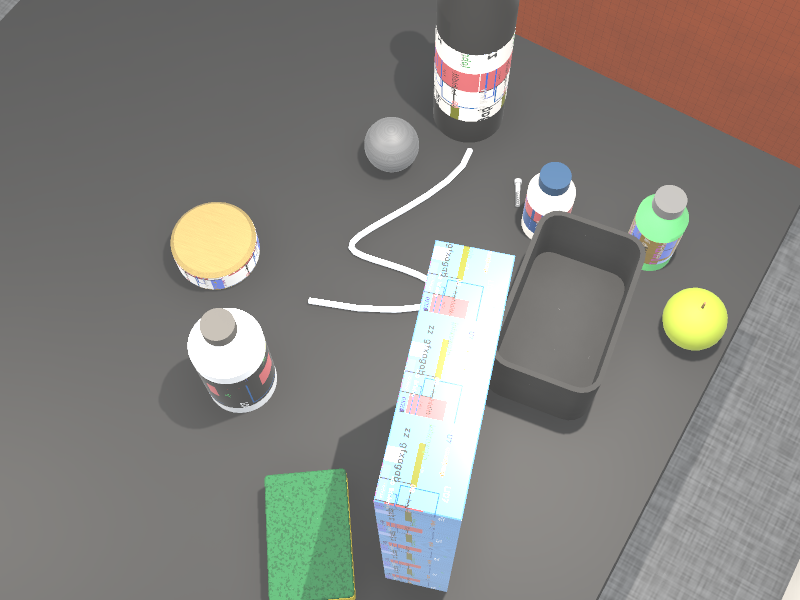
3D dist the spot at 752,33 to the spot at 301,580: 82.7 centimetres
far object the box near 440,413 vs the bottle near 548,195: the bottle
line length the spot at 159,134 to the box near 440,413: 58.7 centimetres
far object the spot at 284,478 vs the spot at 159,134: the spot at 159,134
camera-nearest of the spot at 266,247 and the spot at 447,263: the spot at 447,263
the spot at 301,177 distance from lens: 108.2 centimetres
